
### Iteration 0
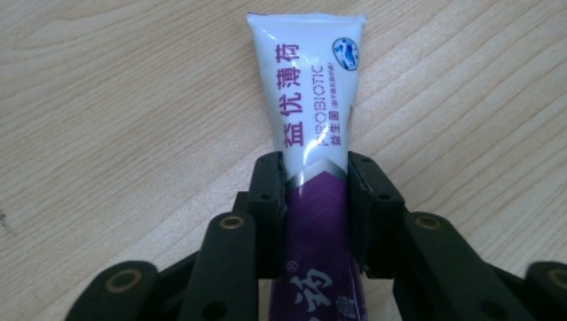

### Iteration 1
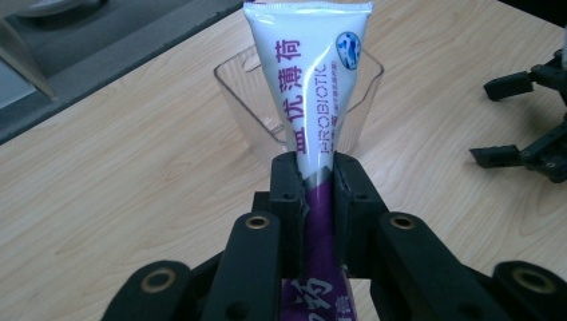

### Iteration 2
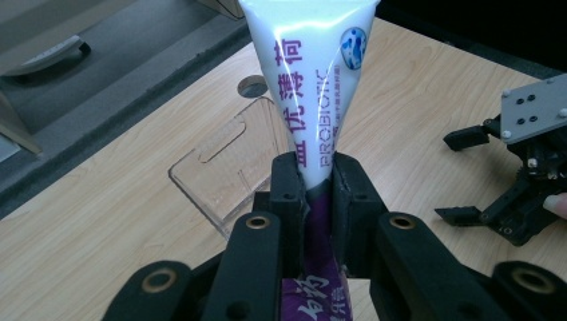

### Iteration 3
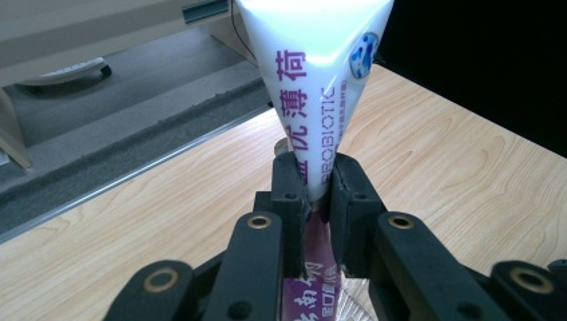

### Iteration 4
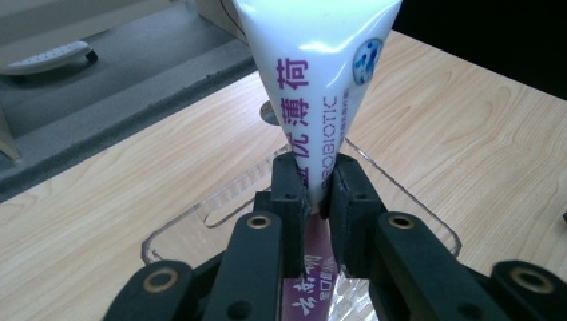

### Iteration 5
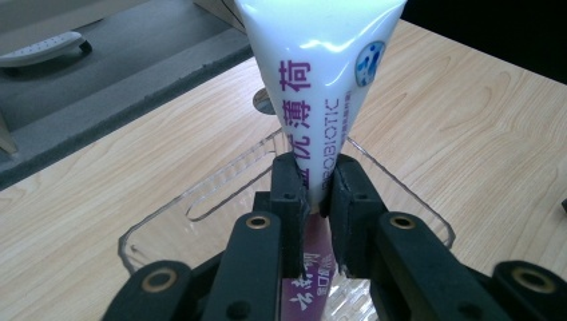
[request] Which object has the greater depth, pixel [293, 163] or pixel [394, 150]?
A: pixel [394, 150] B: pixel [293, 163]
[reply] A
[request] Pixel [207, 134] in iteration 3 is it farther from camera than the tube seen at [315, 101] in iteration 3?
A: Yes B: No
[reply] A
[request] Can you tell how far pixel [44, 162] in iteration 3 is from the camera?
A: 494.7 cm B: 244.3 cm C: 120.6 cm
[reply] C
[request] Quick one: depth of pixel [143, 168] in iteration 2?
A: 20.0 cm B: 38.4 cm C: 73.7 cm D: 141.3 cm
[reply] B
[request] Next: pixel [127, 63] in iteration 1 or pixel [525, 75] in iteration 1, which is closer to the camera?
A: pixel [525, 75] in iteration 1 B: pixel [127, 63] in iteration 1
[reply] A
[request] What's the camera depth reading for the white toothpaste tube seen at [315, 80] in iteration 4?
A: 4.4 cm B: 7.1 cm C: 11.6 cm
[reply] B
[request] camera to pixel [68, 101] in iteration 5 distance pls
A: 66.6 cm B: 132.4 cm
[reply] B
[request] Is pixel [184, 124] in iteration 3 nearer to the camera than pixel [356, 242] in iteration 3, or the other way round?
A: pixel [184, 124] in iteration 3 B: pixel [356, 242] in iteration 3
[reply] B
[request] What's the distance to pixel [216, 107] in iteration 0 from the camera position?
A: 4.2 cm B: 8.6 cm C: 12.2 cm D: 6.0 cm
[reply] C
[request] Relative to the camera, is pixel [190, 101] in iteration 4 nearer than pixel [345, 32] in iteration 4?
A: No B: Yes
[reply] A
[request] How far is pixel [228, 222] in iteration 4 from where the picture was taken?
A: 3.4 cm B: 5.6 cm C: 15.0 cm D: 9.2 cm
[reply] C
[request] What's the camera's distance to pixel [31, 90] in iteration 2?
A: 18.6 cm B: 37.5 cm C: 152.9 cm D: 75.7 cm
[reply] C
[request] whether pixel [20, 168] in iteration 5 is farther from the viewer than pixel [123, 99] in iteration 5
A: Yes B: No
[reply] B
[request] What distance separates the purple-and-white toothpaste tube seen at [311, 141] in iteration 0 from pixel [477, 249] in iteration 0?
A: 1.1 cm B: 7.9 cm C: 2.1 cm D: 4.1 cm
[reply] B
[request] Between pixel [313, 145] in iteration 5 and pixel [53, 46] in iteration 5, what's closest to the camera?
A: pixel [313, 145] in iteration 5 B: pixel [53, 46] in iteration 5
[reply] A
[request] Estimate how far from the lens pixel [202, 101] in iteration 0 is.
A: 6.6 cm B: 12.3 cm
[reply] B
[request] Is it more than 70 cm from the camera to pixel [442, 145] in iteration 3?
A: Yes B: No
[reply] B
